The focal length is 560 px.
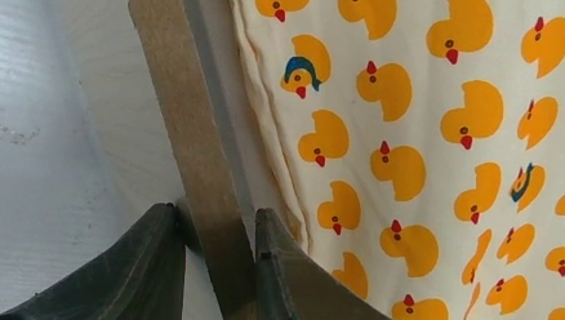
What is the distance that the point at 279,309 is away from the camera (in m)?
0.08

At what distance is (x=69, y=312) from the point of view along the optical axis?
0.07 meters

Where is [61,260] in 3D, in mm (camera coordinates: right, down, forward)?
(-106, 48, 260)

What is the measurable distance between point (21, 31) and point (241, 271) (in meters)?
0.17

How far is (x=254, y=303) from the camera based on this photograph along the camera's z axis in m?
0.13

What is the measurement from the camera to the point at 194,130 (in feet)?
0.40

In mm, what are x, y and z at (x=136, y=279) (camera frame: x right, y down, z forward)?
(-25, 20, 92)

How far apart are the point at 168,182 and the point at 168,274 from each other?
2.5 cm

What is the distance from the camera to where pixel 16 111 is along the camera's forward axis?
0.24 metres

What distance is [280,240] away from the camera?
0.379 feet

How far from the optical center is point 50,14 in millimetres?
245

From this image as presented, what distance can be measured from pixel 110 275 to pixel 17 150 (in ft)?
0.59

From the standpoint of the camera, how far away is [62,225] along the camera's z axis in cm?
25.8

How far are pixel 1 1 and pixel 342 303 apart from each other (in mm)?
220

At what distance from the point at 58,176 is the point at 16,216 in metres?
0.03

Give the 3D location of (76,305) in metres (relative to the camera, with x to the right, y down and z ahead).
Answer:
(-0.030, 0.021, 0.078)

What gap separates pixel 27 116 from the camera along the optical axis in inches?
9.66
